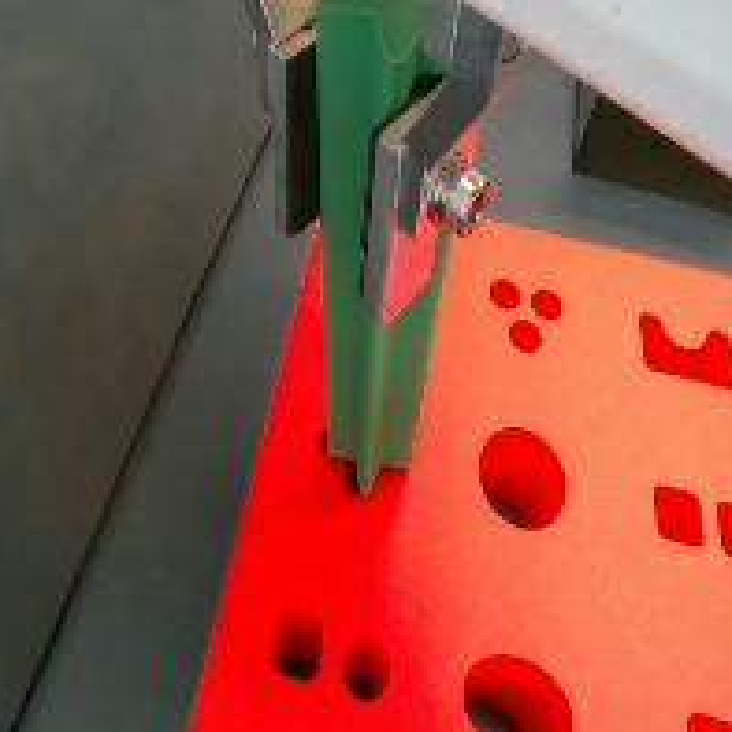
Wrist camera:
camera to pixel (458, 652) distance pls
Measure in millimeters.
~212 mm
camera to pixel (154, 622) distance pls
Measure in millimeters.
~252 mm
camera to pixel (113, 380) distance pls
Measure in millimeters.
~281 mm
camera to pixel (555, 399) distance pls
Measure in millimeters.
~265 mm
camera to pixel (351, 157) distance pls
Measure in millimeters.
~131 mm
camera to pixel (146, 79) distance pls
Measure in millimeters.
~322 mm
